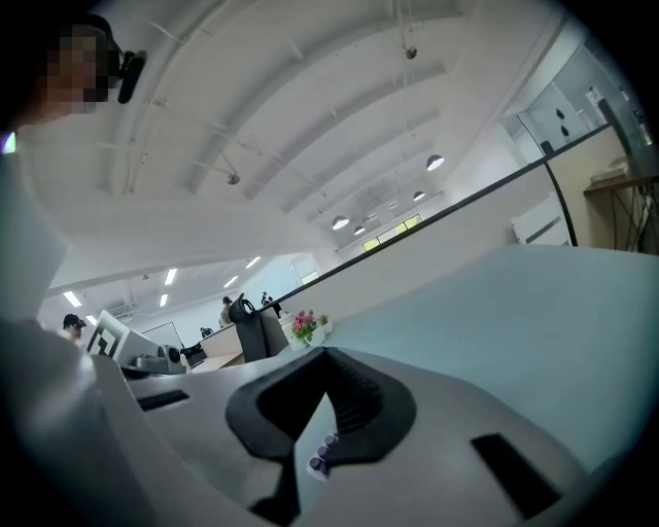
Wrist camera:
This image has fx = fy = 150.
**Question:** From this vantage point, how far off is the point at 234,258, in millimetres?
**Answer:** The point at 234,258 sits about 2797 millimetres away.

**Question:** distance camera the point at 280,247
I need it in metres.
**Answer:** Roughly 3.979 metres.

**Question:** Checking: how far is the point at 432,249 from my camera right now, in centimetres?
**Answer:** Close to 58.6 centimetres.

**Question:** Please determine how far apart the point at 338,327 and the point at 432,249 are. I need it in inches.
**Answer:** ~21.5 inches

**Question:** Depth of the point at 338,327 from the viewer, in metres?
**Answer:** It's 0.692 metres away.

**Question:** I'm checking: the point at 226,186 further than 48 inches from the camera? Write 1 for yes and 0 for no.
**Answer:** 1

